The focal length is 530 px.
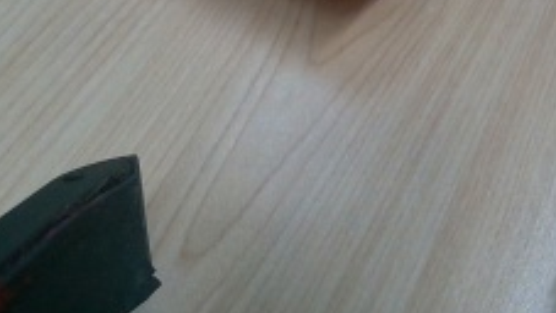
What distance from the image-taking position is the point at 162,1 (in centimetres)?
16.4

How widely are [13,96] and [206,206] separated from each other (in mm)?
67

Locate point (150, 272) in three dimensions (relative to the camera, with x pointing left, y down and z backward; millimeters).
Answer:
(23, 21, -101)

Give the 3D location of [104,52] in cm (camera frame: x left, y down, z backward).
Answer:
(4.7, -2.9, -15.6)

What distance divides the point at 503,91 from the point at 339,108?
0.135 ft

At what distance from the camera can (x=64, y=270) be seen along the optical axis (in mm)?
73

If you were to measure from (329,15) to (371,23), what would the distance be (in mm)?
12

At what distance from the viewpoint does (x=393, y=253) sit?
110mm

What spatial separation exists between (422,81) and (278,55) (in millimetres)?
40

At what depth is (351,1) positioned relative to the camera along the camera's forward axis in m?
0.15

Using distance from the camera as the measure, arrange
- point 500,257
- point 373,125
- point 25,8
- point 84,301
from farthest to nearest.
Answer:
1. point 25,8
2. point 373,125
3. point 500,257
4. point 84,301

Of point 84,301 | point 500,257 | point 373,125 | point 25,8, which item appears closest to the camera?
point 84,301

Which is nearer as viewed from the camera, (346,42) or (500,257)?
(500,257)

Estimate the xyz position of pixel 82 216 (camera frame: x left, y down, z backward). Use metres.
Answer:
(0.026, 0.008, -0.076)

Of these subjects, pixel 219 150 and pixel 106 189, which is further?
pixel 219 150

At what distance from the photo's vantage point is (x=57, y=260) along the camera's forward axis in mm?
71

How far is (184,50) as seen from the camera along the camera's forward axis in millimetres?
152

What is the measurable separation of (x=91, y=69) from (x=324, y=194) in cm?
7.6

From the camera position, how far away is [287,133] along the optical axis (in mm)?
131

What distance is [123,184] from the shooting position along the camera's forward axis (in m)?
0.09

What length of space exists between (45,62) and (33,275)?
0.10m

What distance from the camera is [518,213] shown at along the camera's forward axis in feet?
0.36

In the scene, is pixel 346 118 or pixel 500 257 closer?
pixel 500 257
